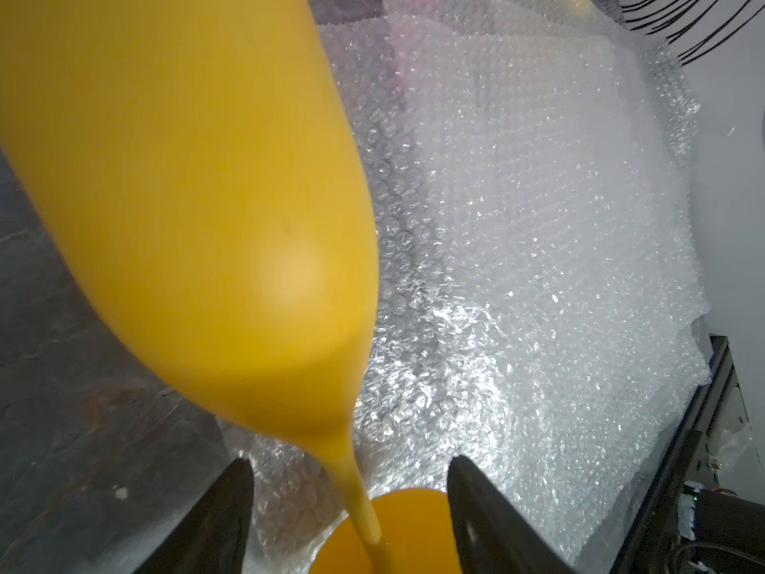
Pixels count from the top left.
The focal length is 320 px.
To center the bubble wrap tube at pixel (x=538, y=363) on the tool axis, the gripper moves 0.130 m to the right and 0.054 m down.
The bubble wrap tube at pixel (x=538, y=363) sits 0.180 m from the gripper's fingertips.
